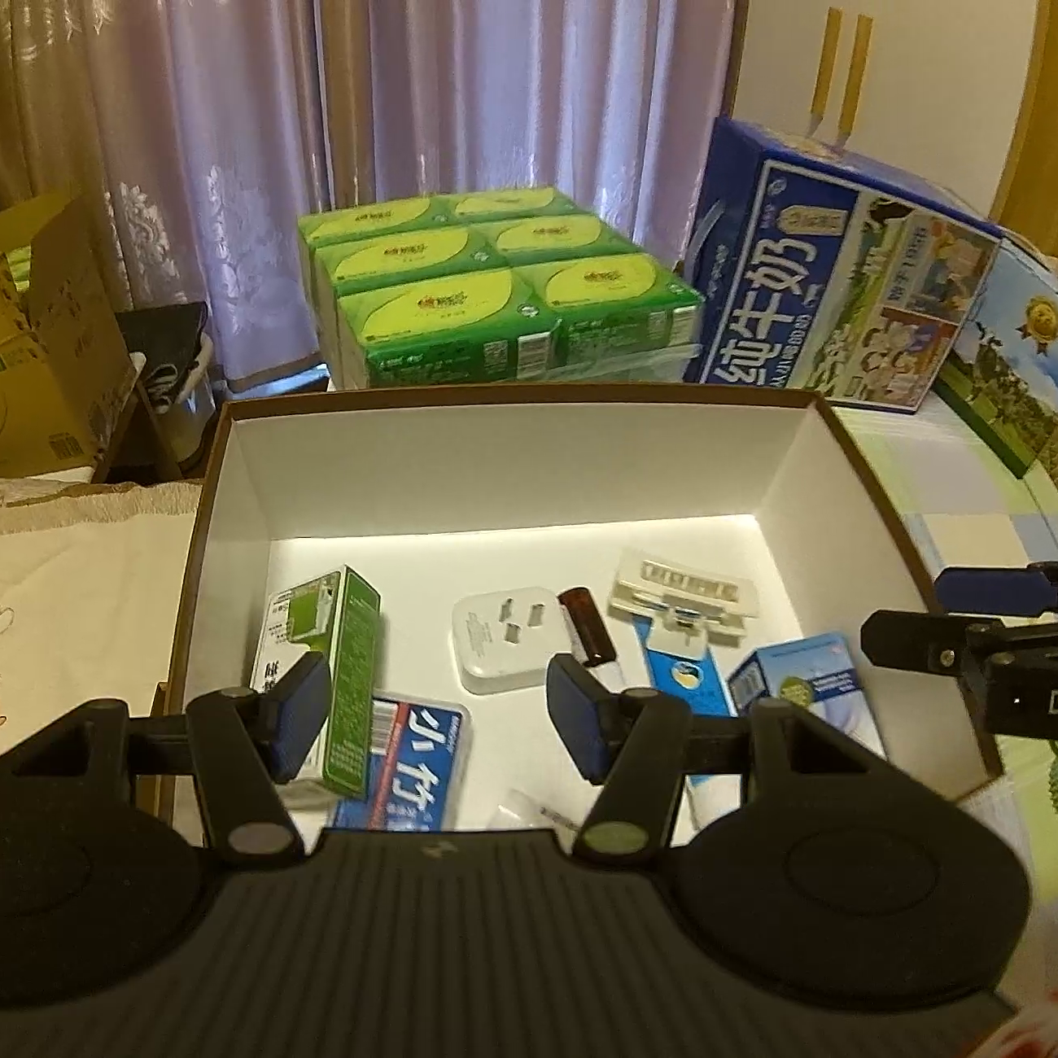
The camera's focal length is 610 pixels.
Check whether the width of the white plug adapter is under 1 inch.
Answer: no
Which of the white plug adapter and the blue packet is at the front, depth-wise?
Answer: The blue packet, by the look of it.
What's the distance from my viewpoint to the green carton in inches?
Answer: 10.6 inches.
